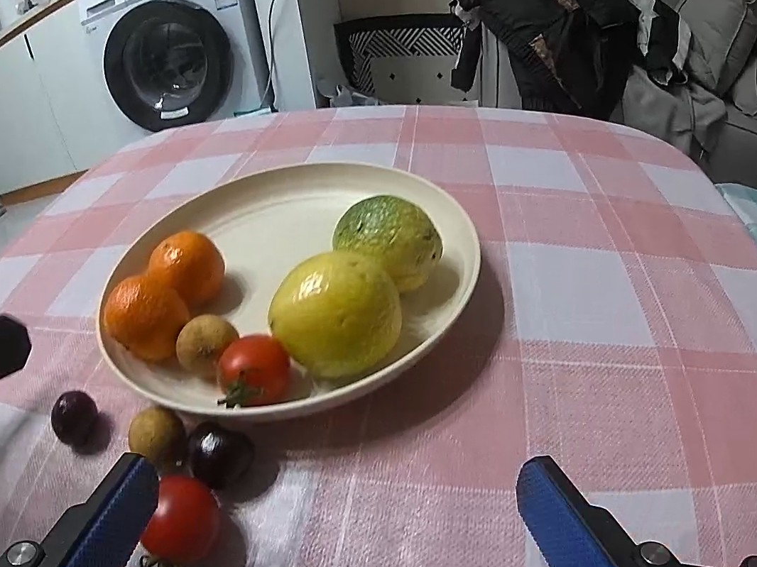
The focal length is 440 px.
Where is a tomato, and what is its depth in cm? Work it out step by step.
Pixel: (256, 364)
Edges: (217, 372), (289, 367)
Apparent span = sqrt((289 - 217)^2 + (372 - 367)^2) = 72 px
True span ≈ 3.0 cm
Distance = focal length * true span / apparent span = 440 * 3.0 / 72 = 18.3 cm
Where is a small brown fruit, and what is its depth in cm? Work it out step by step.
Pixel: (204, 335)
Edges: (188, 371), (219, 317)
Apparent span = sqrt((219 - 188)^2 + (371 - 317)^2) = 62 px
True span ≈ 2.9 cm
Distance = focal length * true span / apparent span = 440 * 2.9 / 62 = 20.6 cm
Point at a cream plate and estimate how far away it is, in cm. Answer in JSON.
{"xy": [268, 220], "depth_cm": 28.8}
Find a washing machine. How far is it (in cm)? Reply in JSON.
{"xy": [173, 37], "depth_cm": 127.1}
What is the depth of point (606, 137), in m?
0.372
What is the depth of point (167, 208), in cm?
33.9
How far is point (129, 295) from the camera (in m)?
0.192
